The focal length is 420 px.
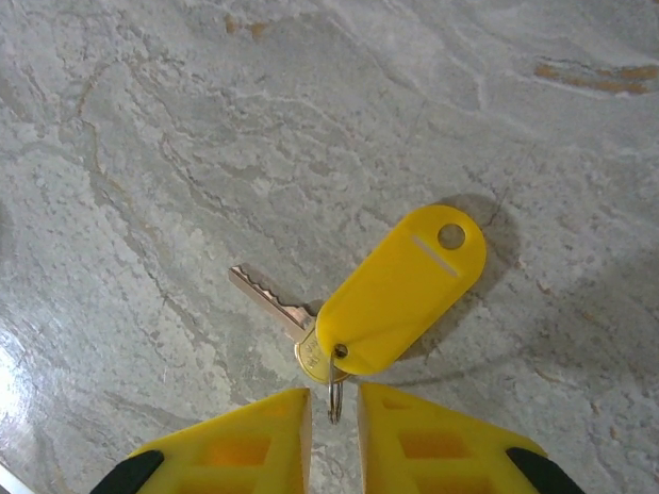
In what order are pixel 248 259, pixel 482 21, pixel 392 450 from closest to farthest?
pixel 392 450 < pixel 482 21 < pixel 248 259

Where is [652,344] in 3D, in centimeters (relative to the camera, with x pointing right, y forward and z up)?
(7.0, 8.9, -2.1)

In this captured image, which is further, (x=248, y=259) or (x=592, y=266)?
(x=248, y=259)

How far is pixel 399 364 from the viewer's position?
0.343ft

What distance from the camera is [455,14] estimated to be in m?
0.090

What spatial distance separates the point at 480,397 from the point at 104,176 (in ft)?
0.388

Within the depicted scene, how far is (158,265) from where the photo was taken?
0.119 m

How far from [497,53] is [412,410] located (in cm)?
7.6

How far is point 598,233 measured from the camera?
3.50 inches

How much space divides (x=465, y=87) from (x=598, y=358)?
6.8cm

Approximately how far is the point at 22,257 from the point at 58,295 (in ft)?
0.057

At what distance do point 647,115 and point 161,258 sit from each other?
12.2 centimetres

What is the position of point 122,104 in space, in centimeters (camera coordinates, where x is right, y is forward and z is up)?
(-5.7, 11.5, 3.9)

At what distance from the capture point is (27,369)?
13.8 centimetres

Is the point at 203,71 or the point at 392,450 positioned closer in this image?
the point at 392,450

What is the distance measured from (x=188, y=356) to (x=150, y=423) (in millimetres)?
28

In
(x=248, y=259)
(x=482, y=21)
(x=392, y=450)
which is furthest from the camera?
(x=248, y=259)

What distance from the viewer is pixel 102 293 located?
4.94 inches

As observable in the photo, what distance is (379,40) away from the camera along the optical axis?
0.095m

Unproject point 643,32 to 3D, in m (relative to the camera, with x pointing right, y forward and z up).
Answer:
(0.062, 0.082, 0.043)

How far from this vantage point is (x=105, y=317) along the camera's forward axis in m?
0.127

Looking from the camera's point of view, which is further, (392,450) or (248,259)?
(248,259)

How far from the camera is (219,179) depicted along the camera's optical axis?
110 millimetres
